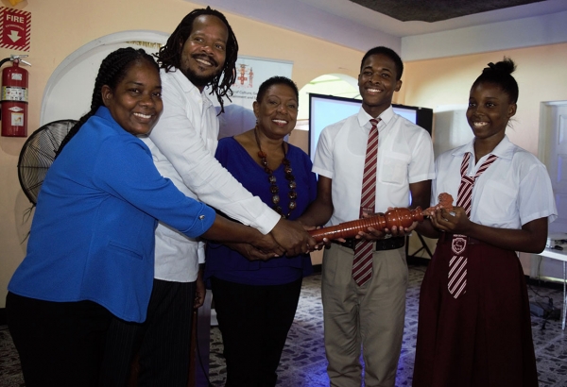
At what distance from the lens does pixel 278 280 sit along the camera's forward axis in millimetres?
2160

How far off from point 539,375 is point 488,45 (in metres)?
5.05

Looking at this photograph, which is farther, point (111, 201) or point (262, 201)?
point (262, 201)

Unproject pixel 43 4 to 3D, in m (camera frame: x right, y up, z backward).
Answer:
(-2.10, 1.66, -4.35)

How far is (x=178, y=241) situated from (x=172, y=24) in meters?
3.90

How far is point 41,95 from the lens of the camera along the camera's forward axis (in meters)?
4.41

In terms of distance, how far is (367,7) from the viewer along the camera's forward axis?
610cm

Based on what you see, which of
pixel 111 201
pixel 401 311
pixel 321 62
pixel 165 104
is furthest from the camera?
pixel 321 62

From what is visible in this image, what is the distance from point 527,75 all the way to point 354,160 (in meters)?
5.69

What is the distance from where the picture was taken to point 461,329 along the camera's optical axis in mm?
2209

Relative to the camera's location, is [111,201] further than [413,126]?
No

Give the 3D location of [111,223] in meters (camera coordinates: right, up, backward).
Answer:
(-0.50, -0.09, -1.45)

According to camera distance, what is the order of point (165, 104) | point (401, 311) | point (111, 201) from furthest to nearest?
point (401, 311), point (165, 104), point (111, 201)

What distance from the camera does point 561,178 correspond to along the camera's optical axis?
6.75m

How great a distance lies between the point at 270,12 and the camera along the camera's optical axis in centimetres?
603

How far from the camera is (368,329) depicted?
2256 mm

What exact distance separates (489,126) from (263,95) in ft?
3.49

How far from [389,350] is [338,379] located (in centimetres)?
30

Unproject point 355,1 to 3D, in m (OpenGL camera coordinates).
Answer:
(0.85, 2.27, -5.87)

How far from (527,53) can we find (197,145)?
6.48m

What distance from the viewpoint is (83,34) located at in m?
4.60

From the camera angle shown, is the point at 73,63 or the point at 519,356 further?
the point at 73,63

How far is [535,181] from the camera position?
215 centimetres
